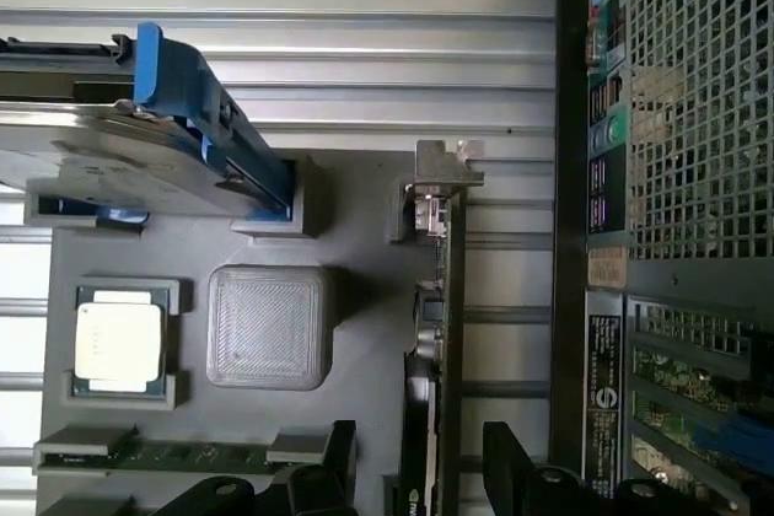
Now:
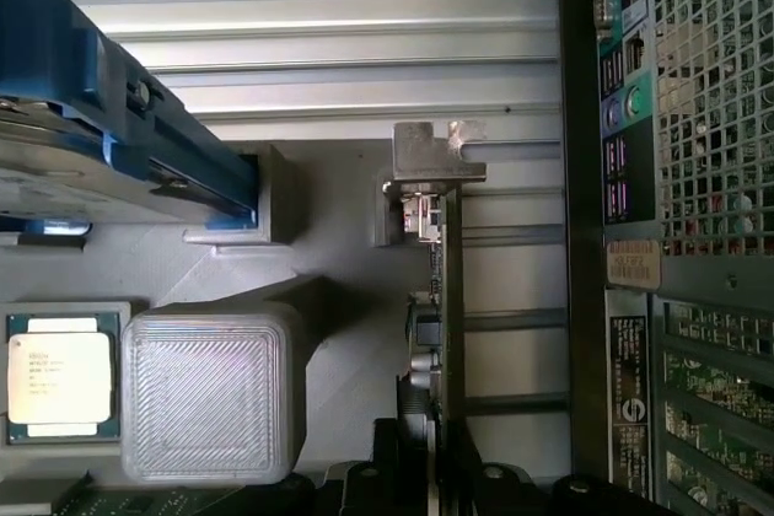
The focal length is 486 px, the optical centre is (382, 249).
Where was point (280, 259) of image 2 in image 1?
[307, 251]
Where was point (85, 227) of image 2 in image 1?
[143, 216]
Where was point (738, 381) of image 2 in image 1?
[701, 378]
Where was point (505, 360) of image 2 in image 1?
[498, 349]
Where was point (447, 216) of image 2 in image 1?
[452, 215]
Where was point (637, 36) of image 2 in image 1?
[617, 74]
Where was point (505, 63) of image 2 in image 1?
[509, 90]
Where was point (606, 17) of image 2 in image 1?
[594, 57]
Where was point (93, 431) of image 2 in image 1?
[143, 389]
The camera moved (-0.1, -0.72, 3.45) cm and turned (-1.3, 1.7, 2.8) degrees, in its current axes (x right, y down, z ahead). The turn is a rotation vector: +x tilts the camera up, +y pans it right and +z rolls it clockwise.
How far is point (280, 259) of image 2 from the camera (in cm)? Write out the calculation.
In image 1: (307, 251)
Lens distortion: small
Corrected for the turn = (307, 251) rotated by (1.3, -1.7, -2.8) degrees = (292, 244)
Shift in y = 244 - 259 = -15 px
Pixels from centre = 244 - 249 = -5 px
Depth = (focal length * move down - pixels from centre * move ahead) / shift = (486 * (-0.72) - (-5) * 3.45) / (-15) = (-349.92 - (-17.25)) / (-15) = -332.67 / (-15) = 22.2 cm
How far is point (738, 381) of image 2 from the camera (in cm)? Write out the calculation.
In image 1: (701, 378)
Lens distortion: small
Corrected for the turn = (701, 378) rotated by (1.3, -1.7, -2.8) degrees = (685, 349)
Shift in x = 685 - 738 = -53 px
Pixels from centre = 685 - 382 = 303 px
Depth = (focal length * move right - pixels from centre * move ahead) / shift = (486 * (-0.1) - 303 * 3.45) / (-53) = (-48.6 - 1045.35) / (-53) = -1093.95 / (-53) = 20.6 cm
